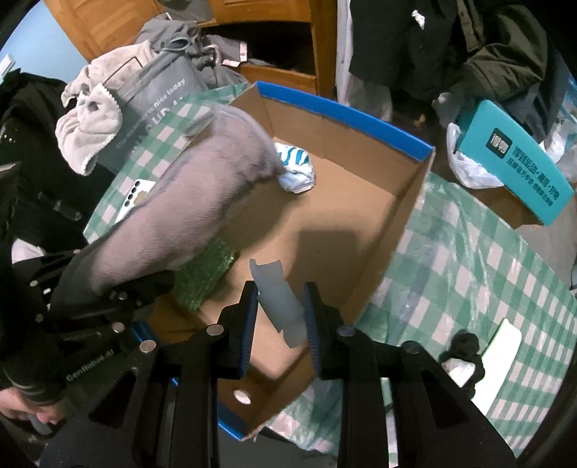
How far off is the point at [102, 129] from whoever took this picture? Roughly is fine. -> I'd say 0.31 m.
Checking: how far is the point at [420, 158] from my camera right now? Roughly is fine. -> The camera is 0.18 m from the point at [420, 158].
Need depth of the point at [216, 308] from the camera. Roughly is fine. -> It's about 0.26 m away.
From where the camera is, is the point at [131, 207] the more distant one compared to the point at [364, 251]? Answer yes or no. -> yes
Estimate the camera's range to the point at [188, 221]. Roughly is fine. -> 0.11 m, roughly.
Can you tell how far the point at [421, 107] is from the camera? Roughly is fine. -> Approximately 0.59 m.
